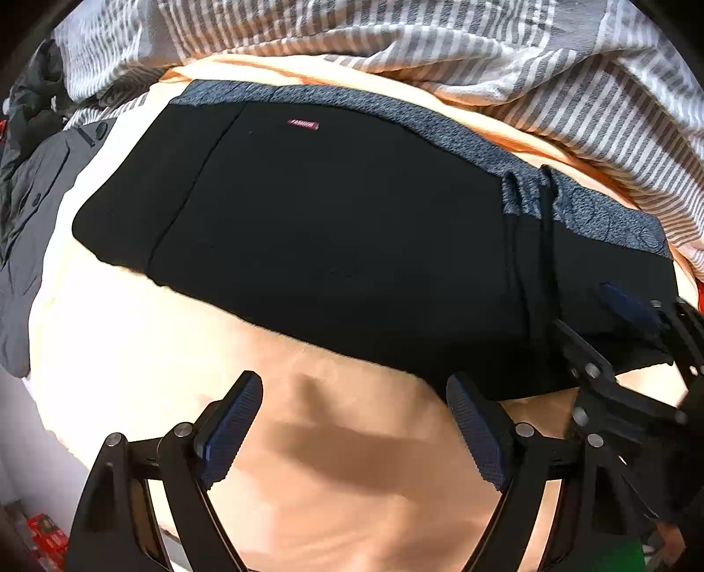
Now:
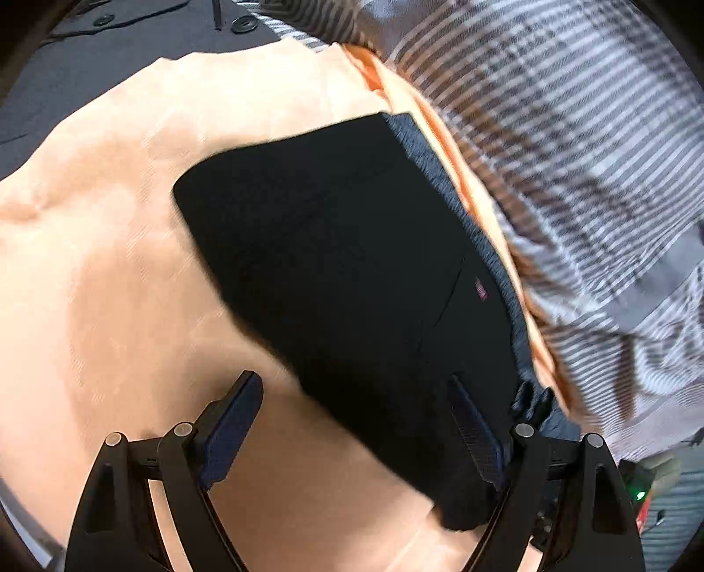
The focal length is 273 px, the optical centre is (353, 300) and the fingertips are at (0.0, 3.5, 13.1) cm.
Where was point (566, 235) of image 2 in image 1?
[400, 14]
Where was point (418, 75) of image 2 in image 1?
[203, 49]
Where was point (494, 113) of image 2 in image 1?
[250, 15]
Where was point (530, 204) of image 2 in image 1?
[344, 27]
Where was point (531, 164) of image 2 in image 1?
[305, 8]
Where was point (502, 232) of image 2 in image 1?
[352, 68]
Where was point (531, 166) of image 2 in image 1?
[306, 8]
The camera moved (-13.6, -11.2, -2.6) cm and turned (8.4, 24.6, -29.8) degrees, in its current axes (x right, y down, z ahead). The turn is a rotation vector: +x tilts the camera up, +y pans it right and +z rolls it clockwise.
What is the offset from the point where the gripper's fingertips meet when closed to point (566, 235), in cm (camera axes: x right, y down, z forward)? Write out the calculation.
Same point in image 1: (400, 14)
Lens distortion: noticeable, but triangulation still works here
Without the rotation = (400, 14) rotated by (-8.4, -24.6, 29.8) degrees = (392, 124)
Disparity in x = 392 - 566 = -174 px
Pixels from centre = 392 - 353 = 39 px
Depth = (focal length · move right - pixels from centre · move ahead) / disparity = (273 · (-13.6) - 39 · (-2.6)) / (-174) = (-3712.8 - (-101.4)) / (-174) = -3611.4 / (-174) = 20.8 cm
Right of the camera ≈ 21.6 cm
Down from the camera ≈ -6.6 cm
From the fingertips = (right, down, depth) - fingertips = (21.6, -6.6, 20.8) - (0.0, 3.5, 13.1) = (21.6, -10.1, 7.7) cm
Between the fingers? no
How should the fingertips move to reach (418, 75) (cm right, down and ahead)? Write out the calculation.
Same point in image 1: (203, 49)
Lens distortion: too large to triangulate
Depth by eye ≈ 18.4 cm
Right of the camera ≈ 6.1 cm
Down from the camera ≈ -21.0 cm
From the fingertips = (right, down, depth) - fingertips = (6.1, -21.0, 18.4) - (0.0, 3.5, 13.1) = (6.1, -24.5, 5.3) cm
Between the fingers? no
